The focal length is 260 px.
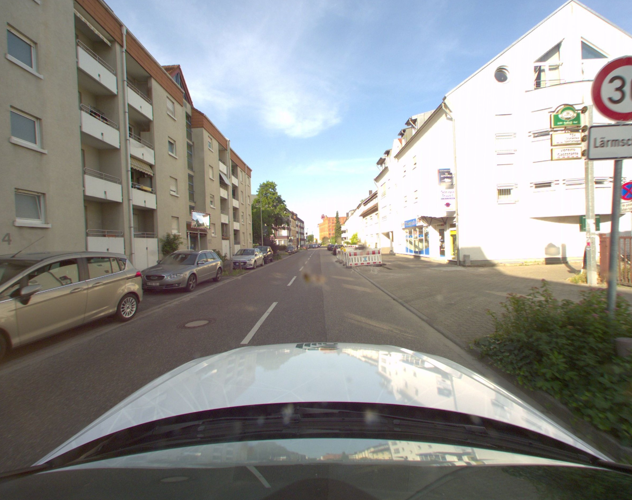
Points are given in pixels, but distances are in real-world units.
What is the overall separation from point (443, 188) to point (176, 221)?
60.2 feet

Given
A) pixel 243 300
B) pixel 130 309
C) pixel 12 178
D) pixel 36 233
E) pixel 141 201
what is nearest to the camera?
pixel 130 309

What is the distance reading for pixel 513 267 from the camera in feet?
42.5

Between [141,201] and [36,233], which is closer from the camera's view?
[36,233]

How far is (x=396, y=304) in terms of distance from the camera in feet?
21.8

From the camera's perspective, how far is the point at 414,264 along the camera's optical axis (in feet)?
53.2

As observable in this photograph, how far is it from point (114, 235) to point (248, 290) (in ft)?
28.4

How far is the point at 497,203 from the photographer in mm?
14223

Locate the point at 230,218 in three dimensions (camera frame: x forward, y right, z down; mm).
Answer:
(29437, -9825, -3577)

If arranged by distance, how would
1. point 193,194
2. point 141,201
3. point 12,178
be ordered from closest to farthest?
point 12,178
point 141,201
point 193,194

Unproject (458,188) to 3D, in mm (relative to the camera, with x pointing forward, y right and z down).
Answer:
(14324, 7879, -3344)

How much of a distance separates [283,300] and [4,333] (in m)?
5.06

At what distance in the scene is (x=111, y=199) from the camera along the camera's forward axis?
12607 millimetres

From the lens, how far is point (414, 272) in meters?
12.6

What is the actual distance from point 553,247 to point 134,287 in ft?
62.9

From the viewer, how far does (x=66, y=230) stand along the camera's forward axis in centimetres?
1031

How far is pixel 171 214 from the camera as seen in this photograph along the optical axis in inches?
702

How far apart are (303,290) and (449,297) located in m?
4.39

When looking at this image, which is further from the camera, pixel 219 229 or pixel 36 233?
pixel 219 229

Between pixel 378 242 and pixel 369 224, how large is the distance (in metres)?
6.11

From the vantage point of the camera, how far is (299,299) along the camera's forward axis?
7421 mm

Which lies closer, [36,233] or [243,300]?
[243,300]

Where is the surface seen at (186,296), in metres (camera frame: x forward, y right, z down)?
(8.57, -4.33, 1.54)
